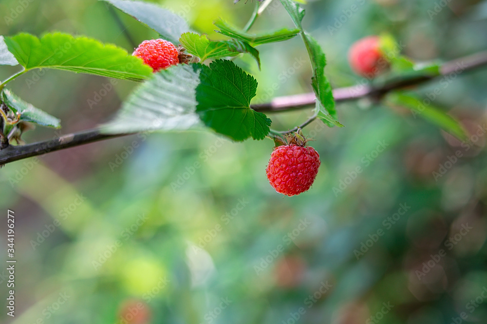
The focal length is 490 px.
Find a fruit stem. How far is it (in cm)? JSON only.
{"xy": [299, 127], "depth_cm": 13.9}
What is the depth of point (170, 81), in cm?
11.3
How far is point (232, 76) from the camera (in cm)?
12.6
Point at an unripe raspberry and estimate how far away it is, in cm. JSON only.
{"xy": [292, 168], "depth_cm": 14.1}
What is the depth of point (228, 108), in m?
0.122
